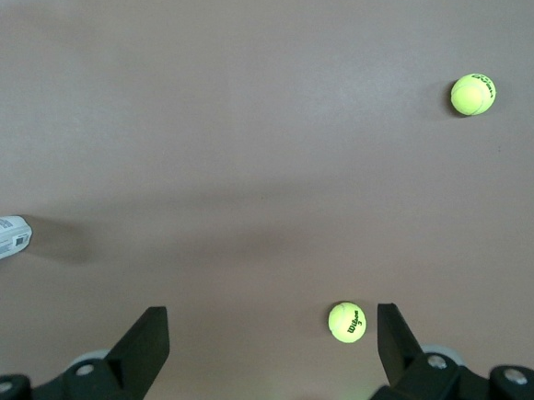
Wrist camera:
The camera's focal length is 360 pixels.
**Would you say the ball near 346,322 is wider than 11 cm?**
No

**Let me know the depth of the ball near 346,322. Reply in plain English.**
The camera depth at the ball near 346,322 is 63.1 cm.

